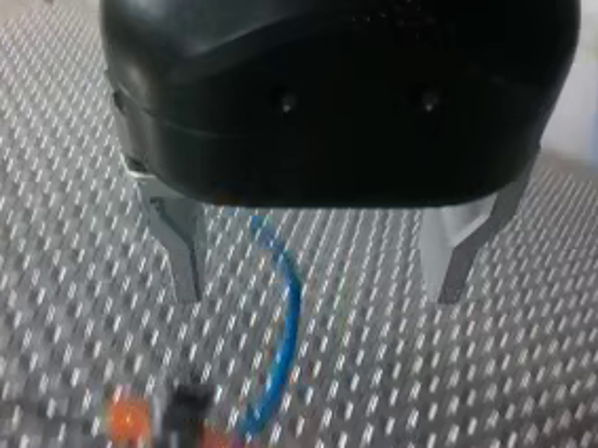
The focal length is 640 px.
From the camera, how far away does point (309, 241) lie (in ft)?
1.371

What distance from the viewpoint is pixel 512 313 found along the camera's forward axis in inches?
16.19

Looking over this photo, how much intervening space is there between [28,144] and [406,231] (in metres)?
0.267

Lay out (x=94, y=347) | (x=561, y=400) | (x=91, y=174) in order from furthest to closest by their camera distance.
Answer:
1. (x=91, y=174)
2. (x=561, y=400)
3. (x=94, y=347)

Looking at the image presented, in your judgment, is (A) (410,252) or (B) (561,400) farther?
(A) (410,252)

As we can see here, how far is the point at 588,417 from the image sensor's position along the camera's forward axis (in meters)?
0.346

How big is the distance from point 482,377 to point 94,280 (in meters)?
0.214

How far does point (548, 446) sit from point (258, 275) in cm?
17.4

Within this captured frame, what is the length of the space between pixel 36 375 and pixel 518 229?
14.99 inches

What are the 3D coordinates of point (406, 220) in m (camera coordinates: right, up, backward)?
(0.079, 0.002, -0.476)

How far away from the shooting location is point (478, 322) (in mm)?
394

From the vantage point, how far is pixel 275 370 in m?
0.310

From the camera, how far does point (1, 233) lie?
0.342m

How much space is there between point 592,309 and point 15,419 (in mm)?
366

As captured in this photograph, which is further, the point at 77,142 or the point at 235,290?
the point at 77,142

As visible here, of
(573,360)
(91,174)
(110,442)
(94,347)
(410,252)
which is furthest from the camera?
(410,252)

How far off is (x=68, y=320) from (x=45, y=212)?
0.092 meters

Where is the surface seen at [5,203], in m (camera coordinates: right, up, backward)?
(-0.169, 0.012, -0.364)

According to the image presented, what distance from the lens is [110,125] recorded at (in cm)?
47.6

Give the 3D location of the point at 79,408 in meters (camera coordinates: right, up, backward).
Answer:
(-0.091, -0.077, -0.261)

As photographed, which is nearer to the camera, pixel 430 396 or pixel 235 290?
pixel 430 396

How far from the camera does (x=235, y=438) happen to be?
0.888 ft

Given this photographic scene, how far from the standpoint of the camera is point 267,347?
0.324 meters
